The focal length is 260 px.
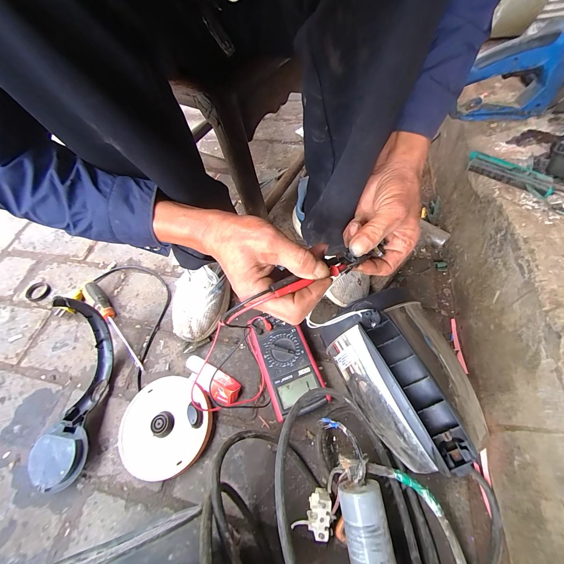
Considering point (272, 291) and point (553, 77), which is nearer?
point (272, 291)

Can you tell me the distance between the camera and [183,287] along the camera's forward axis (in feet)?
1.598

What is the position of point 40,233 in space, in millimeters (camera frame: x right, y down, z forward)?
(-637, -127, 681)

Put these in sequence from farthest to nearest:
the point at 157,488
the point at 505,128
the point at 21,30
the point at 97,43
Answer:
the point at 505,128 → the point at 157,488 → the point at 97,43 → the point at 21,30

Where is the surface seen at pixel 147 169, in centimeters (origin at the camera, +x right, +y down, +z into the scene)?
(-12.4, -10.4, 23.9)

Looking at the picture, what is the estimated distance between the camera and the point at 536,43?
421 mm

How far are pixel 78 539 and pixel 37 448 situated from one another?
0.149 meters

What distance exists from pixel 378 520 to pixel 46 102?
1.630ft

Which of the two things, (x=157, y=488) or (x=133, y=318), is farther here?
(x=133, y=318)

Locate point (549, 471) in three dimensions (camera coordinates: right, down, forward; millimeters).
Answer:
(293, 207, 282)

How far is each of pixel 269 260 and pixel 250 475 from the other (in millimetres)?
351

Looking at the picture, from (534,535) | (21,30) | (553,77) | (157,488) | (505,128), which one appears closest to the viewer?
(21,30)

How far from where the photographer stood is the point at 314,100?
265mm

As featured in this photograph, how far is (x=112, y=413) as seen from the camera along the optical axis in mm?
450

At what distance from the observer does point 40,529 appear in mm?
394

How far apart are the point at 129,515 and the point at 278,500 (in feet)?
0.950

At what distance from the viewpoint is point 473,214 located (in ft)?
1.544

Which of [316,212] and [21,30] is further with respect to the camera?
[316,212]

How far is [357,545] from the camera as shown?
0.936 feet

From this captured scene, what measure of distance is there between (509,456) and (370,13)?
0.505m

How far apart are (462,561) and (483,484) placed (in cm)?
10.0

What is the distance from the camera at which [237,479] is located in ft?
1.266

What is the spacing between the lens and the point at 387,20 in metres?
0.190
